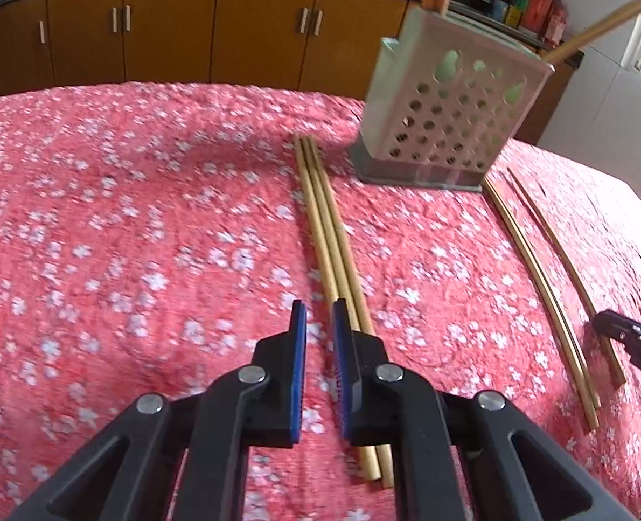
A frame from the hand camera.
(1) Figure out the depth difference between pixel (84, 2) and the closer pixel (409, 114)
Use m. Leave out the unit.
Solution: 0.516
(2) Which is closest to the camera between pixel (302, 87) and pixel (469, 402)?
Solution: pixel (469, 402)
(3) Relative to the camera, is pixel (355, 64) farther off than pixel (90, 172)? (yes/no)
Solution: yes
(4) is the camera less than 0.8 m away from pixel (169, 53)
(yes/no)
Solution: no
